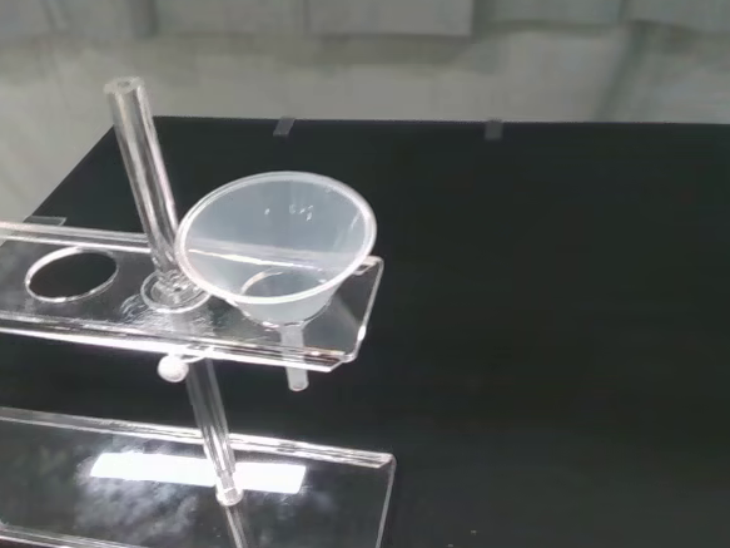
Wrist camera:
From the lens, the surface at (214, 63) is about 108.9 centimetres away.
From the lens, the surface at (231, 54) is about 108.1 centimetres away.
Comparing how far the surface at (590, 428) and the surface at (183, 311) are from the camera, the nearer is the surface at (183, 311).
